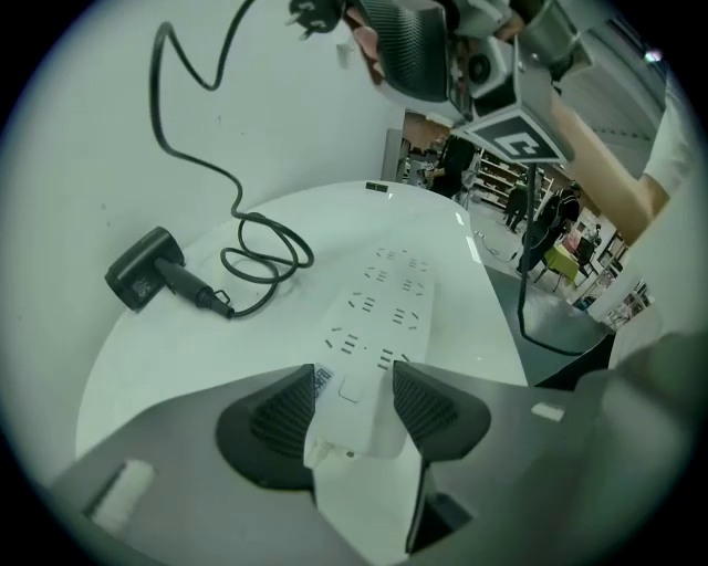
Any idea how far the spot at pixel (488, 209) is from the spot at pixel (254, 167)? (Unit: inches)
That's roughly 214.6 inches.
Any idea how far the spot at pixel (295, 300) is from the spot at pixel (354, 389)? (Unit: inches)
That's roughly 4.5 inches.
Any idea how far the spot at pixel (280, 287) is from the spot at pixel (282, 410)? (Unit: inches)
That's roughly 5.7 inches.
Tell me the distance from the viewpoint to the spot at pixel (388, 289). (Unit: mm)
Its depth is about 164 millimetres.
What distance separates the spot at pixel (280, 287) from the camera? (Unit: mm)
Around 191 millimetres.
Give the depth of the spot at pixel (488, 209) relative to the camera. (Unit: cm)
361.8 centimetres.
